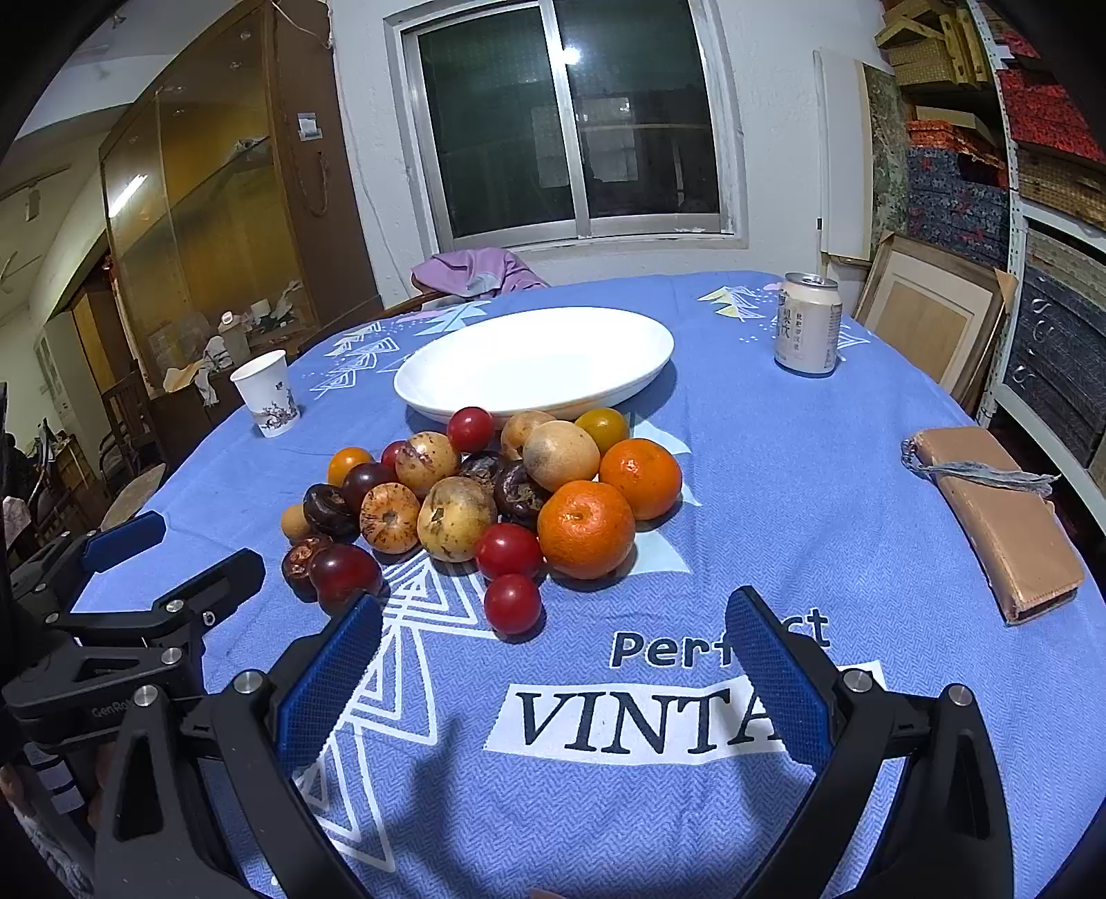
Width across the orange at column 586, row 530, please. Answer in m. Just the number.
0.046
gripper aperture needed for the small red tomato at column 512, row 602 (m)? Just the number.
0.025
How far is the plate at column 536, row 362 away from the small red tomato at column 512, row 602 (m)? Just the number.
0.296
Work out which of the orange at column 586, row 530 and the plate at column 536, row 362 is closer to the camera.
orange
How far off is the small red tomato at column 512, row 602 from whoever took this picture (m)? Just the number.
0.176
